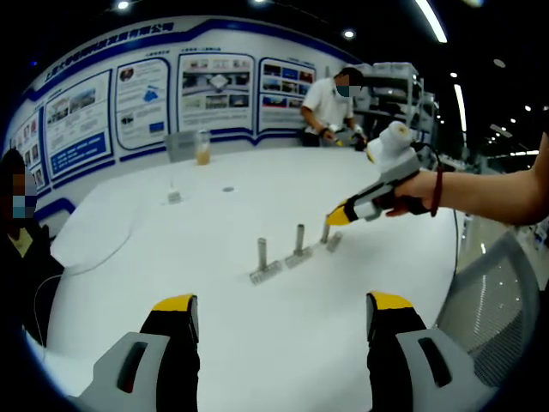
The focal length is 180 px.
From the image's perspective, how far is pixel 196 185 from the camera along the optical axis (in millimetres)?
584

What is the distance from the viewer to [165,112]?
1.527 meters

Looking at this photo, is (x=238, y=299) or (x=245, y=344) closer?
(x=245, y=344)

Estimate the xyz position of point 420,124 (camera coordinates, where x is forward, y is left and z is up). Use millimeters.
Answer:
(2199, -2483, 1496)

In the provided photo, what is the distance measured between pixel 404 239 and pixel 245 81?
7.695 feet

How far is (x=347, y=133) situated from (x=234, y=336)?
180.8 centimetres

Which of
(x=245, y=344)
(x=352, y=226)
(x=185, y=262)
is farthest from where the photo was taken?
(x=352, y=226)

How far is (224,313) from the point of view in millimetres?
201

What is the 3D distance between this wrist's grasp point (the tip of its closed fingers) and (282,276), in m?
0.156

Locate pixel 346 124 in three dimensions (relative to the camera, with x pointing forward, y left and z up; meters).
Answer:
(1.608, -0.679, 0.873)

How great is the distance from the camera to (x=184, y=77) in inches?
56.46

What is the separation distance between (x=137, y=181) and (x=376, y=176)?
113.0 cm

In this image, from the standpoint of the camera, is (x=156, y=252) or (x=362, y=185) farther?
(x=362, y=185)

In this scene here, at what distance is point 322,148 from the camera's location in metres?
1.397

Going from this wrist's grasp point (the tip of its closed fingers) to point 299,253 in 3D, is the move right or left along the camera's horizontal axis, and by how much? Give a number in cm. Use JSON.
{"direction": "right", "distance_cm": 3.2}

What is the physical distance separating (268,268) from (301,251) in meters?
0.066

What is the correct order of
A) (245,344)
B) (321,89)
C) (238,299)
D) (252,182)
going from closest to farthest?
(245,344) < (238,299) < (252,182) < (321,89)

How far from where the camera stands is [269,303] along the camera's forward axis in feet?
0.725

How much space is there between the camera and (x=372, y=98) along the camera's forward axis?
2092mm

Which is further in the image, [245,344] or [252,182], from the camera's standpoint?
[252,182]

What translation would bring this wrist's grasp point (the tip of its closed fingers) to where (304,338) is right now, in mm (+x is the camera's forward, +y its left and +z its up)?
(59, -27, -93)

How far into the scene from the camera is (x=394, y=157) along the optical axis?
0.201 metres

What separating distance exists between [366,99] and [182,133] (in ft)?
8.191

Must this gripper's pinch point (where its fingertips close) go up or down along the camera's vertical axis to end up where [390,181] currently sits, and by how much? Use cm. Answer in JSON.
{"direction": "up", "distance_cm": 9.8}

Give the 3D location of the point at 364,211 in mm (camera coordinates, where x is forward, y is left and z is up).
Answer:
(245, -125, -2)

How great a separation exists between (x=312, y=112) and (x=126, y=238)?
5.160 ft

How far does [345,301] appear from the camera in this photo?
0.221 m
